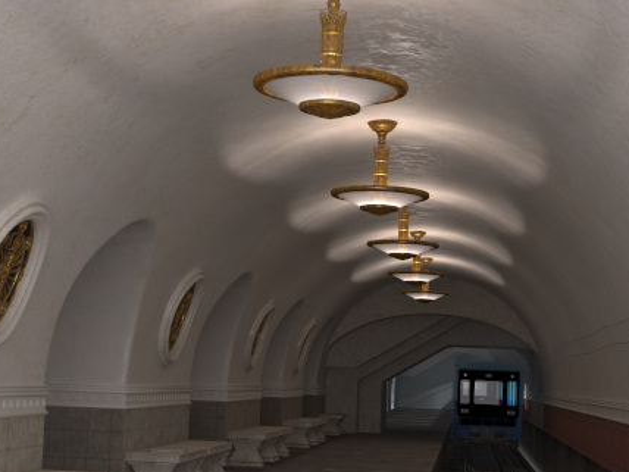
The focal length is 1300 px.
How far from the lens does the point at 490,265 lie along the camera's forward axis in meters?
25.5

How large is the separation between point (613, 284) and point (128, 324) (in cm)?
535

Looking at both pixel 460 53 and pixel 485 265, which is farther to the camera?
pixel 485 265

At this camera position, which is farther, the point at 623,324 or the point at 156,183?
the point at 623,324

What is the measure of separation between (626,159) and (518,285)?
15.8 meters

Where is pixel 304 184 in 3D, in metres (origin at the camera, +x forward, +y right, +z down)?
(16.05, -0.12, -0.63)

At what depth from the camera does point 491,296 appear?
32075 mm

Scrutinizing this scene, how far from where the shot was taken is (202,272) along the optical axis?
15702mm

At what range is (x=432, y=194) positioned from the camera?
59.8 ft

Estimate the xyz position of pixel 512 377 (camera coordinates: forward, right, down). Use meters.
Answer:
(40.48, 6.17, 4.41)

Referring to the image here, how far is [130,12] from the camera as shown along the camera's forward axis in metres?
8.40

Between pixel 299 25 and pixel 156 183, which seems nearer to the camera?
pixel 299 25

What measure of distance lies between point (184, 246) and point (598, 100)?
21.0 feet

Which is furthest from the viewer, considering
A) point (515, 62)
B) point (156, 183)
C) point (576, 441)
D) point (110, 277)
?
point (576, 441)

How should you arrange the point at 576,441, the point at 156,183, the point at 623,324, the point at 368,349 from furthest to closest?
the point at 368,349
the point at 576,441
the point at 623,324
the point at 156,183

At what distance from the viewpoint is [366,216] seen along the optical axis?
2023cm

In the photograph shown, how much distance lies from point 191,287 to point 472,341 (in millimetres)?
19603

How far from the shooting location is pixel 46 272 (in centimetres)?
1081

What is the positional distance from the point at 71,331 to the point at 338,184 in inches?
171

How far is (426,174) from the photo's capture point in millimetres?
16468

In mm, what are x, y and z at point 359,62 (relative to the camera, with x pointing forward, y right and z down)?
(10883, 374, -1441)

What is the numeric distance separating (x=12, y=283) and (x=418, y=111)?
4.49 m

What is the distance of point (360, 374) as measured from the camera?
111 ft
